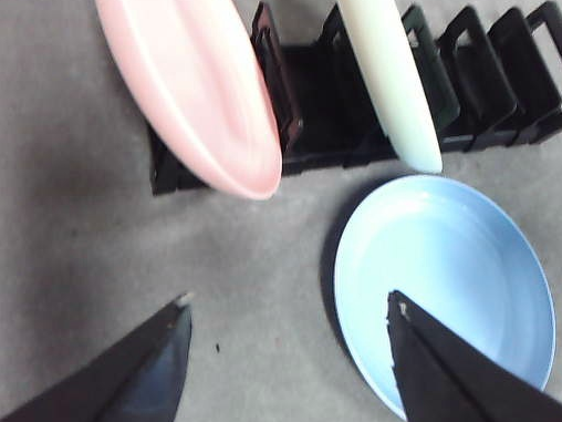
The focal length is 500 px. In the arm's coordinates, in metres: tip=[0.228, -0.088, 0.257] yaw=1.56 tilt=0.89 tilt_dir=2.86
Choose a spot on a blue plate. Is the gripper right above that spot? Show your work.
Blue plate: at (426, 237)
Where the gripper would land: (176, 398)
Gap right in the image ≈ 0.197 m
Gap up in the image ≈ 0.132 m
Image right, in the arm's axes = (cos(yaw), sin(yaw)) = (cos(1.56), sin(1.56)) = (0.011, 1.000)
Image up, in the arm's axes = (-sin(yaw), cos(yaw)) = (-1.000, 0.011)
Move = gap right · image right + gap up · image up = 0.197 · (0.011, 1.000) + 0.132 · (-1.000, 0.011) = (-0.130, 0.198) m
Target = tip + move = (0.228, -0.088) + (-0.130, 0.198) = (0.098, 0.110) m
Length of the move = √((-0.130)² + 0.198²) = 0.237 m
Lined up (within 0.02 m)? 0.237 ≥ 0.02, so no
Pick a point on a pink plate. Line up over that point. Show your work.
Pink plate: at (173, 26)
Where the gripper would land: (176, 398)
Gap right in the image ≈ -0.036 m
Gap up in the image ≈ 0.214 m
Image right, in the arm's axes = (cos(yaw), sin(yaw)) = (cos(1.56), sin(1.56)) = (0.011, 1.000)
Image up, in the arm's axes = (-sin(yaw), cos(yaw)) = (-1.000, 0.011)
Move = gap right · image right + gap up · image up = -0.036 · (0.011, 1.000) + 0.214 · (-1.000, 0.011) = (-0.214, -0.034) m
Target = tip + move = (0.228, -0.088) + (-0.214, -0.034) = (0.014, -0.122) m
Length of the move = √((-0.214)² + (-0.034)²) = 0.217 m
Lined up to begin with (within 0.02 m)? 0.217 ≥ 0.02, so no
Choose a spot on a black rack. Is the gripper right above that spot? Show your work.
Black rack: at (492, 93)
Where the gripper would land: (176, 398)
Gap right in the image ≈ 0.247 m
Gap up in the image ≈ 0.256 m
Image right, in the arm's axes = (cos(yaw), sin(yaw)) = (cos(1.56), sin(1.56)) = (0.011, 1.000)
Image up, in the arm's axes = (-sin(yaw), cos(yaw)) = (-1.000, 0.011)
Move = gap right · image right + gap up · image up = 0.247 · (0.011, 1.000) + 0.256 · (-1.000, 0.011) = (-0.253, 0.250) m
Target = tip + move = (0.228, -0.088) + (-0.253, 0.250) = (-0.025, 0.162) m
Length of the move = √((-0.253)² + 0.250²) = 0.356 m
Lined up (within 0.02 m)? 0.356 ≥ 0.02, so no
